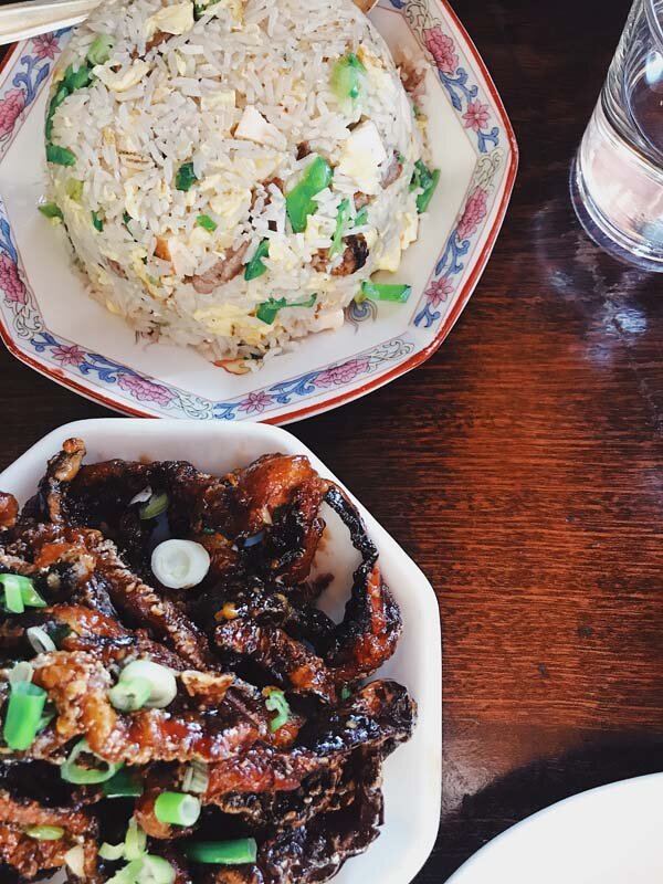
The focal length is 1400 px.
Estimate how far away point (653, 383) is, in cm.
65.4
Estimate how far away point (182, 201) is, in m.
0.586
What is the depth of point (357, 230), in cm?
60.3
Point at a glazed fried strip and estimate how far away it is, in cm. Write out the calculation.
Pixel: (135, 728)
Endpoints: (33, 680), (234, 753)
Apparent span = √((234 - 33)² + (753 - 680)²) = 214 px
True span ≈ 6.9 cm
Depth = focal length · true span / apparent span = 1400 · 6.9 / 214 = 45.1 cm
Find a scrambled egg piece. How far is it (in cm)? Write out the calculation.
Pixel: (364, 157)
Endpoints: (364, 192), (365, 120)
Apparent span = √((365 - 364)² + (192 - 120)²) = 72 px
True span ≈ 3.0 cm
Depth = focal length · true span / apparent span = 1400 · 3.0 / 72 = 58.3 cm
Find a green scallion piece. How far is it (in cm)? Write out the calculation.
Pixel: (307, 192)
Endpoints: (293, 229), (324, 159)
Apparent span = √((324 - 293)² + (229 - 159)²) = 77 px
True span ≈ 3.2 cm
Depth = focal length · true span / apparent span = 1400 · 3.2 / 77 = 58.2 cm
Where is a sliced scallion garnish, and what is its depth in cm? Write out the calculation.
Pixel: (223, 852)
Endpoints: (185, 853), (256, 850)
Apparent span = √((256 - 185)² + (853 - 850)²) = 71 px
True span ≈ 2.5 cm
Depth = focal length · true span / apparent span = 1400 · 2.5 / 71 = 49.3 cm
